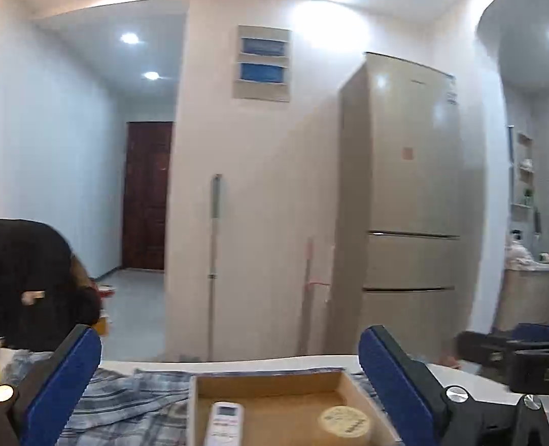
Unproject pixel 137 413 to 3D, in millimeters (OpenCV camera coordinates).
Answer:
(-177, 260, 335)

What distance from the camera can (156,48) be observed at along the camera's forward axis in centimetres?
247.1

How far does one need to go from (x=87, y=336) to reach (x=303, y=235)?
5.490 feet

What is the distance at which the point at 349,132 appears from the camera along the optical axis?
1577 mm

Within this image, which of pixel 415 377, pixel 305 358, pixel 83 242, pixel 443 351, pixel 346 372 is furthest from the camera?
pixel 83 242

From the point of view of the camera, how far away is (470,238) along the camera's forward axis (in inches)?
59.28

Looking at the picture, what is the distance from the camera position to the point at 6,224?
1021 mm

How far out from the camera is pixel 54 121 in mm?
2126

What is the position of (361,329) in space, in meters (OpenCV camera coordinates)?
(0.397, 0.466, 1.302)

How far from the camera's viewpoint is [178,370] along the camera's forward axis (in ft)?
1.597

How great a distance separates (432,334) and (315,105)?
139.4 centimetres

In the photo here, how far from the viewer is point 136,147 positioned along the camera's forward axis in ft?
13.454

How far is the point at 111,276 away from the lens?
3.666 meters

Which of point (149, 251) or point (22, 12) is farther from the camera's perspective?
point (149, 251)

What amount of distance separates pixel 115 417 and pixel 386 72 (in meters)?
1.535

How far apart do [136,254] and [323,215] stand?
3.313 meters

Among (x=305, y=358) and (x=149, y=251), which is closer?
(x=305, y=358)

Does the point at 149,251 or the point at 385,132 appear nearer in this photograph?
the point at 385,132

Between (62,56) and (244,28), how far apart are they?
1779 millimetres

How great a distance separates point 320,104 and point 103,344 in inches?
85.56

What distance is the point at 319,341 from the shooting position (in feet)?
5.848

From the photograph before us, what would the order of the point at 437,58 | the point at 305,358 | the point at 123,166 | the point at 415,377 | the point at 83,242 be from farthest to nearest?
the point at 123,166 → the point at 83,242 → the point at 437,58 → the point at 305,358 → the point at 415,377

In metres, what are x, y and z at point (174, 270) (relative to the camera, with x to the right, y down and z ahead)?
(-0.554, 0.265, 1.657)
